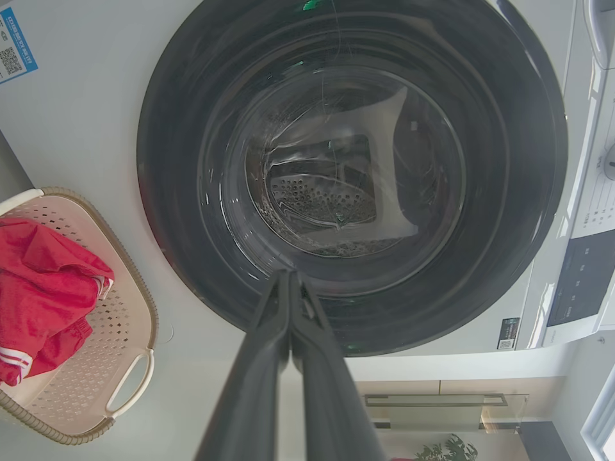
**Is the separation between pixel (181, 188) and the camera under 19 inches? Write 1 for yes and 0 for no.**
1

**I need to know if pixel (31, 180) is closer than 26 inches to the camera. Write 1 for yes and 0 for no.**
1

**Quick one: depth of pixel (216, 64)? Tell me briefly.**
About 11.6 inches from the camera.

